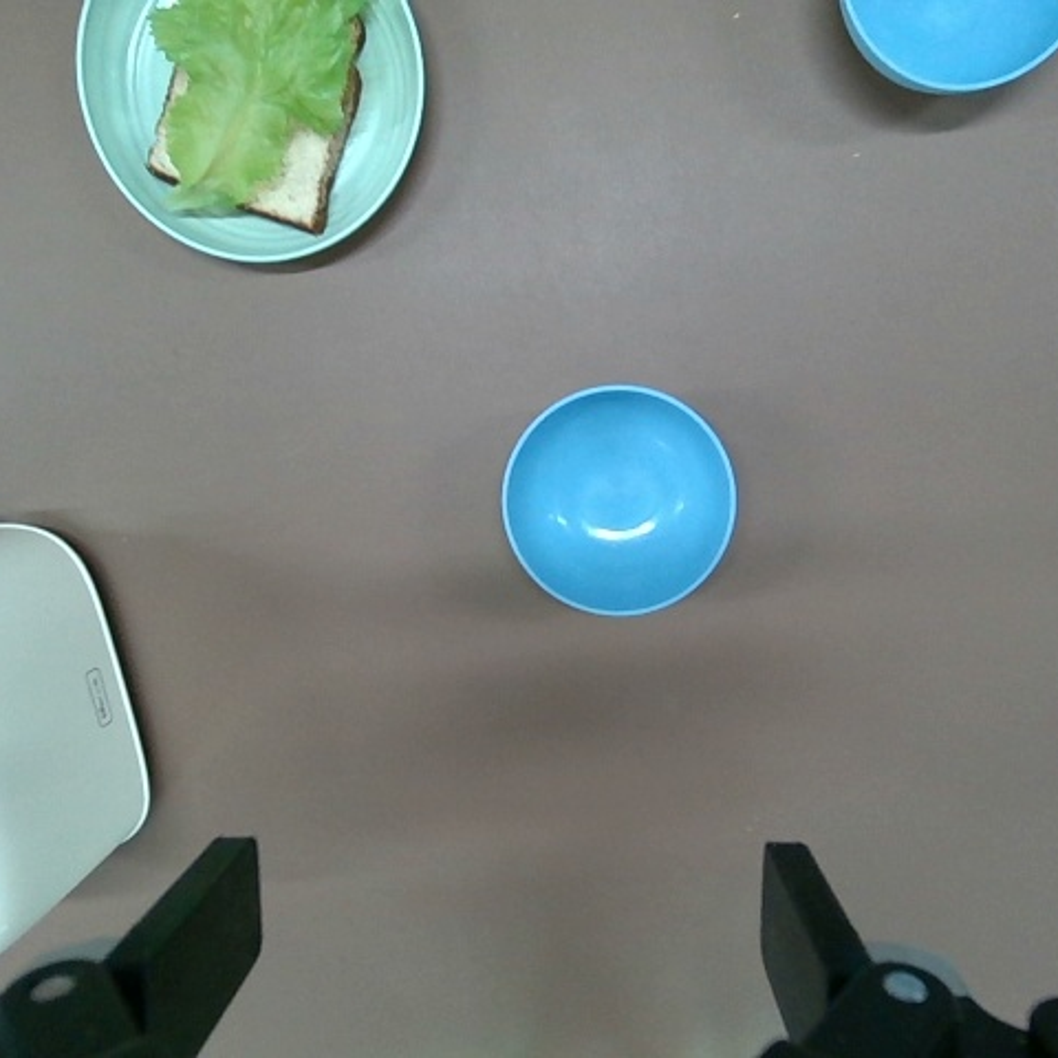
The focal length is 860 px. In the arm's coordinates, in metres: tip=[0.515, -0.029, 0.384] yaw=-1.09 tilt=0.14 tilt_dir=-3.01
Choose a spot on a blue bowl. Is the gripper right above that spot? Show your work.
Blue bowl: pixel (618, 479)
Spot straight below the gripper: (581, 504)
Offset right in the picture ≈ 0.023 m
Offset up in the picture ≈ 0.015 m
Picture right, in the arm's axes = (cos(yaw), sin(yaw)) = (cos(-1.09), sin(-1.09)) = (0.462, -0.887)
Picture up, in the arm's axes = (-sin(yaw), cos(yaw)) = (0.887, 0.462)
Move = offset right × picture right + offset up × picture up = 0.023 × (0.462, -0.887) + 0.015 × (0.887, 0.462) = (0.024, -0.013) m
Goal = tip + move = (0.515, -0.029) + (0.024, -0.013) = (0.539, -0.042) m
Distance to move = √(0.024² + (-0.013)²) = 0.027 m
Lined up (within 0.02 m)? 0.027 ≥ 0.02, so no
